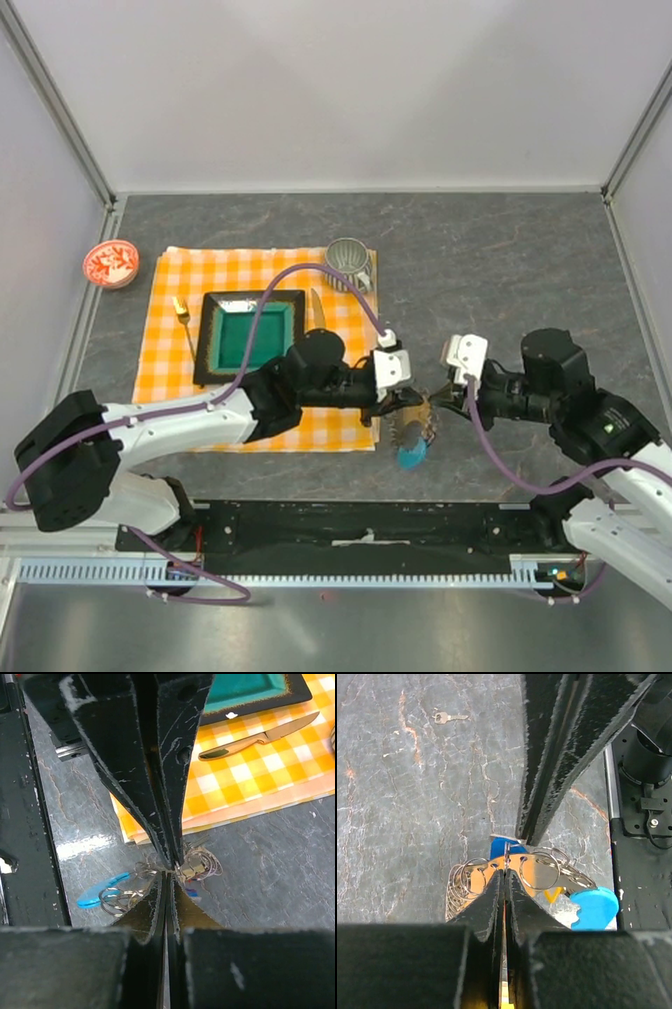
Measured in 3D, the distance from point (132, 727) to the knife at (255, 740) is 35 centimeters.
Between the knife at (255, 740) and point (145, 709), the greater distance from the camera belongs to the knife at (255, 740).
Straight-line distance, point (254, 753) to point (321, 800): 12 centimeters.
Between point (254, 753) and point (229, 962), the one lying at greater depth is point (254, 753).
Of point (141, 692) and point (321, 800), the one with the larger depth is point (321, 800).
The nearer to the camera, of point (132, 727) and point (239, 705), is point (132, 727).
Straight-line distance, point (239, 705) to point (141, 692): 35 centimeters.
